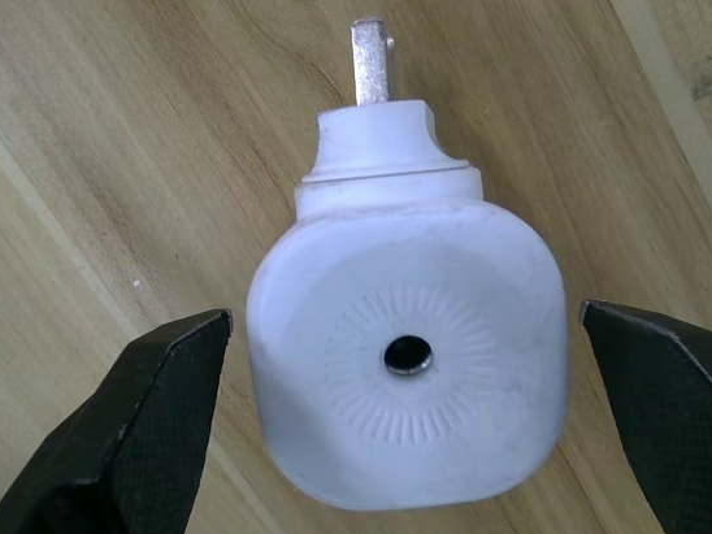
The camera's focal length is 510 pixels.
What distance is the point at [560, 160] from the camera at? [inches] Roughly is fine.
about 4 in
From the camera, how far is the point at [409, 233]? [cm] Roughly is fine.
about 8 cm
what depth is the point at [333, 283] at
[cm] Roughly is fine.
about 8 cm
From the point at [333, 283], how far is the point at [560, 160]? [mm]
about 65 mm
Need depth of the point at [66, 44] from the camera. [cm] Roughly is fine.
about 11 cm
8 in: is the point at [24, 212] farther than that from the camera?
nope
